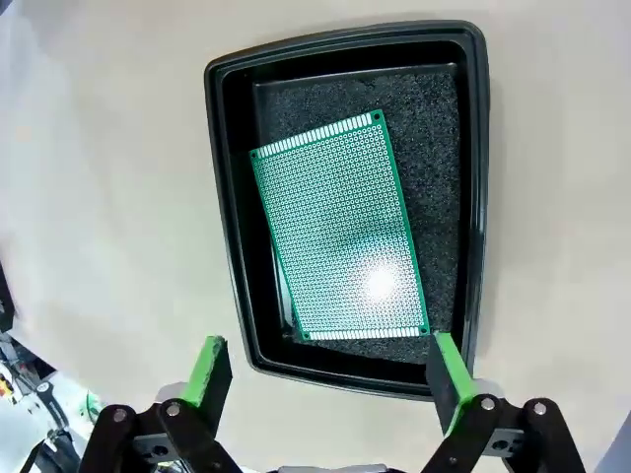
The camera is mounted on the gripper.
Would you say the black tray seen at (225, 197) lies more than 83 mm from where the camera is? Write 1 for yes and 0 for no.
1
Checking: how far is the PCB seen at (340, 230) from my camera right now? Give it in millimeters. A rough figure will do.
Estimated at 189 mm.
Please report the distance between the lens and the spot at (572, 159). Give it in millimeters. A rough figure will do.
It's 138 mm away.
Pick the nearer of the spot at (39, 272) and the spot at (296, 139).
Should be the spot at (296, 139).
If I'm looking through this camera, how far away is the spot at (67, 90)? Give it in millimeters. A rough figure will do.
257 mm or so.
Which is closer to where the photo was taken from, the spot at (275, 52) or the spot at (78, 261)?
The spot at (275, 52) is closer.
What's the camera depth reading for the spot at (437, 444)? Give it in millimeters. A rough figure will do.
The camera is 218 mm from the spot at (437, 444).
